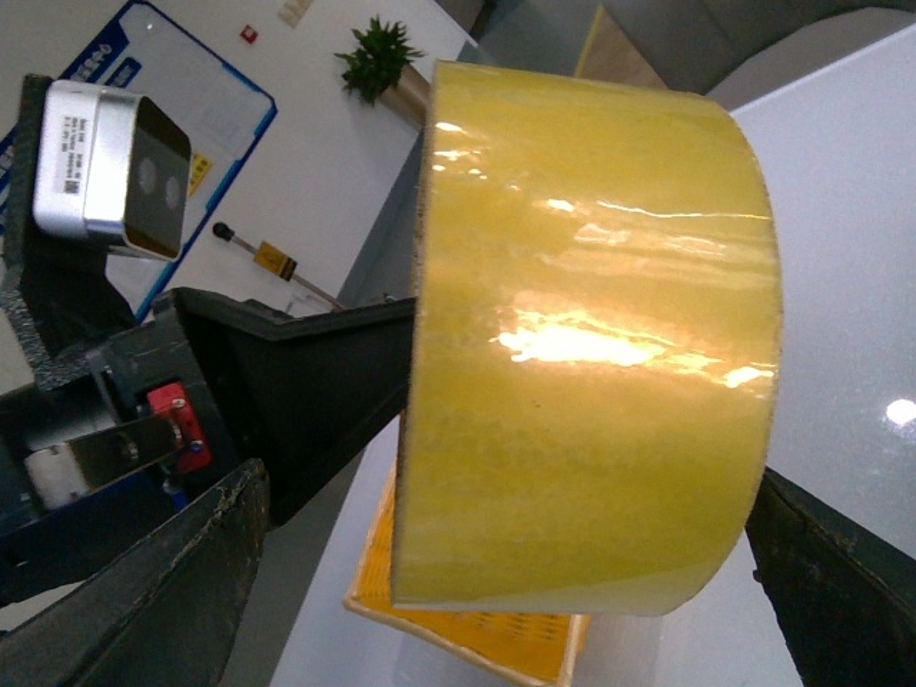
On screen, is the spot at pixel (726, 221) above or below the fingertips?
Above
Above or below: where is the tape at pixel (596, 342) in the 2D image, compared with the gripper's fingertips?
Above
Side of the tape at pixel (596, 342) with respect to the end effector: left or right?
Right
